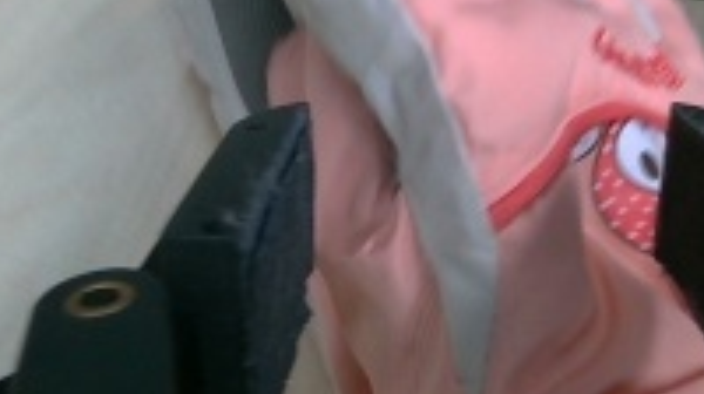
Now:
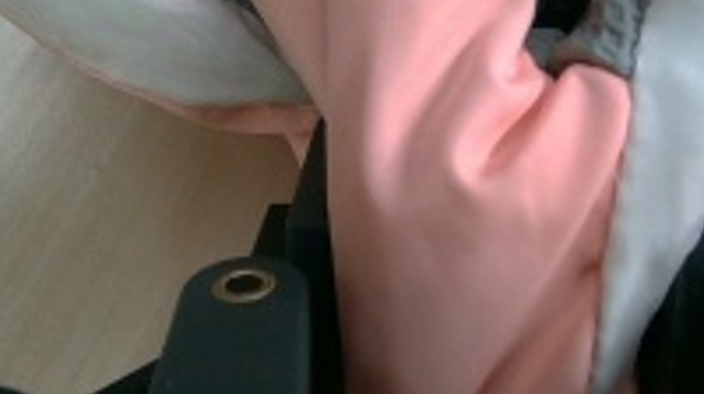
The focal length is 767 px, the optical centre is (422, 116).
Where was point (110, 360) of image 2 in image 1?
out of view
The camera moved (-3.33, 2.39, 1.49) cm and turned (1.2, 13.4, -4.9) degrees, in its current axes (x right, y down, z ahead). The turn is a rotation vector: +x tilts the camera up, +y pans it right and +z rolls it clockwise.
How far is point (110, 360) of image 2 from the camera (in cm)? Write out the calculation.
Match in image 1: out of view, so can't triangulate
Estimated depth ≈ 13.6 cm
